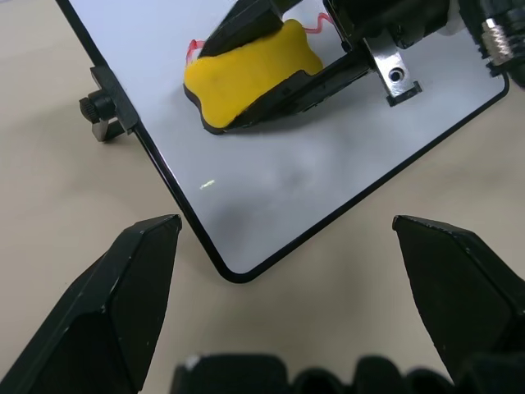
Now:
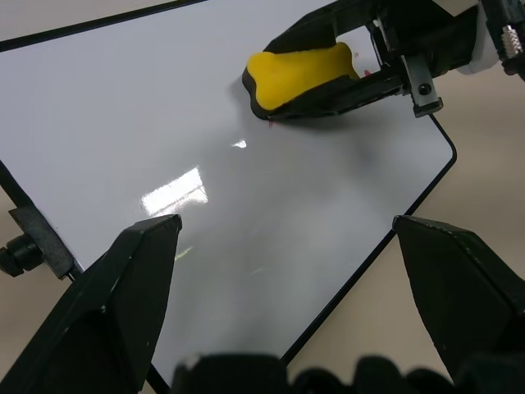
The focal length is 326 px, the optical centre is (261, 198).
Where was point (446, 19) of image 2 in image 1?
out of view
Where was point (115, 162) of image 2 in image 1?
[176, 43]
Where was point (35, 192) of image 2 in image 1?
[110, 58]
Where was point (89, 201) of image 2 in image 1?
[153, 73]
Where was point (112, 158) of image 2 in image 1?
[175, 38]
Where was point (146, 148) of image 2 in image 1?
[204, 35]
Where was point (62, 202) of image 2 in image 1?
[131, 70]
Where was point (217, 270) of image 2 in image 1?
[256, 151]
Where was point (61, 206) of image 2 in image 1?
[130, 73]
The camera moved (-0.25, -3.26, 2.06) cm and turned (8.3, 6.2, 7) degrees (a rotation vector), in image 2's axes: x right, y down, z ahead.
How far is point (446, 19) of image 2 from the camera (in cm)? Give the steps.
Match in image 1: out of view, so can't triangulate
Depth ≈ 14.9 cm
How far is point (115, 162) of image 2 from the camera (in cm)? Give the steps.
Match in image 1: (176, 43)
Lens distortion: small
Without the rotation = (176, 43) rotated by (-8.3, -6.2, -7) degrees = (127, 106)
Shift in y = 106 − 162 = -56 px
Pixels from centre = 106 − 198 = -92 px
Depth = (focal length × move down − pixels from centre × move ahead) / shift = (326 × (-3.26) − (-92) × 2.06) / (-56) = (-1062.76 − (-189.52)) / (-56) = -873.24 / (-56) = 15.6 cm
